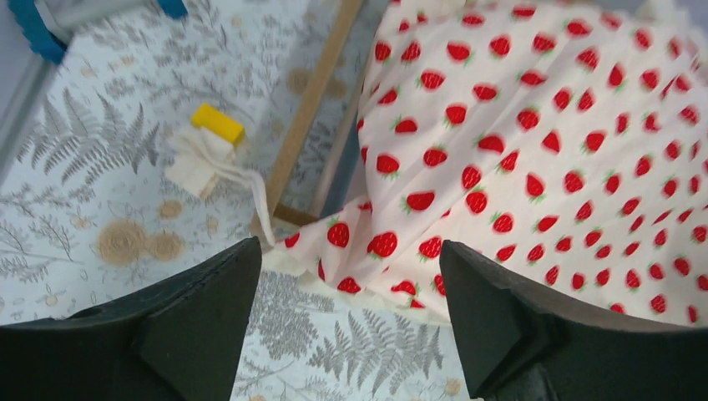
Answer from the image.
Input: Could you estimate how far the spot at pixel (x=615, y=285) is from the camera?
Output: 33.1 cm
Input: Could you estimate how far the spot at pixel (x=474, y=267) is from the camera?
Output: 10.9 cm
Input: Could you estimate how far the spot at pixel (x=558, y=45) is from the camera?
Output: 25.9 cm
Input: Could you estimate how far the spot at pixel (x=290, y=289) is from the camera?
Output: 39.0 cm
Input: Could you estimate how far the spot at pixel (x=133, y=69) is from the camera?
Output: 39.2 cm
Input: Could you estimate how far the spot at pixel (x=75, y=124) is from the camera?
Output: 36.9 cm
